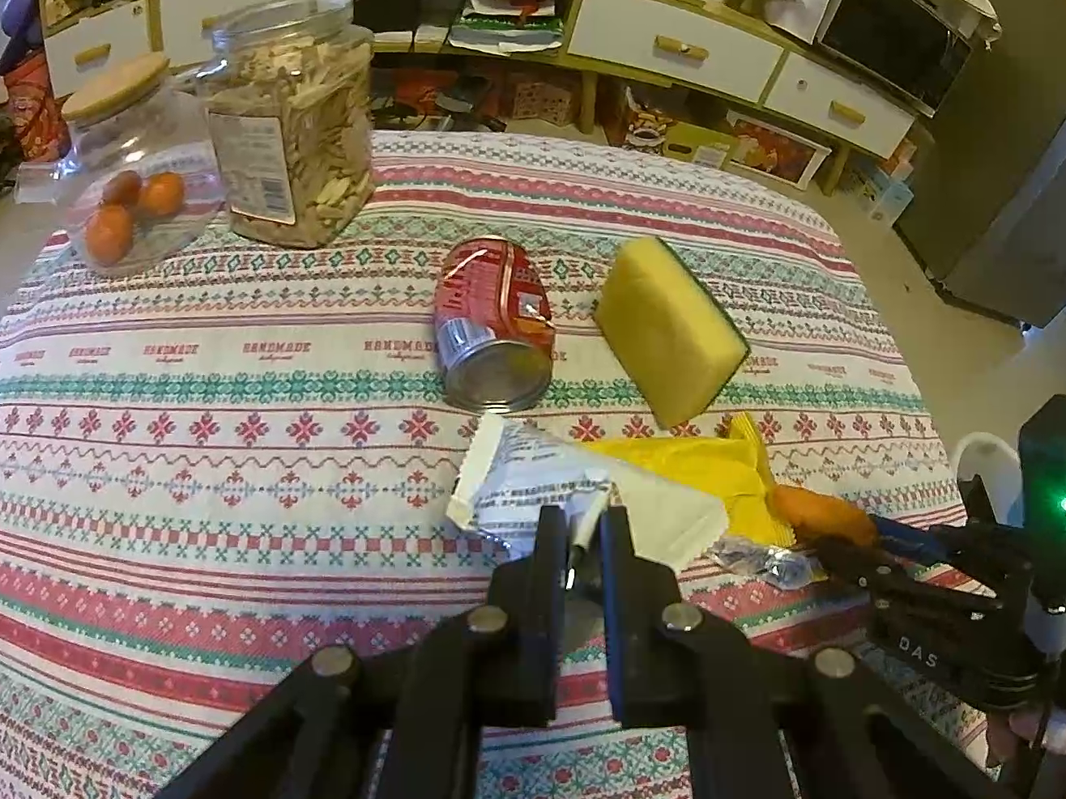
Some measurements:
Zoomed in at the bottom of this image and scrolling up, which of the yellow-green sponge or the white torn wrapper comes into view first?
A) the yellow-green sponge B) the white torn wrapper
B) the white torn wrapper
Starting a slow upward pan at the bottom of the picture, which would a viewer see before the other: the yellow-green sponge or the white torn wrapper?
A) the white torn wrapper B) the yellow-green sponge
A) the white torn wrapper
